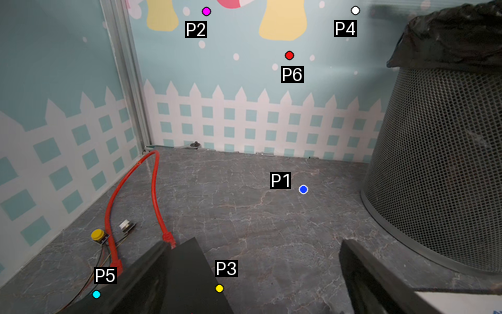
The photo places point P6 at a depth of 0.420m.
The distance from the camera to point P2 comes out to 0.383m.
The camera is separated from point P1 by 0.374m.
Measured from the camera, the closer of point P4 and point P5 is point P5.
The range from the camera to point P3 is 0.185m.
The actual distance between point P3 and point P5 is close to 0.119m.
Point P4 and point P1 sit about 0.380m from each other.
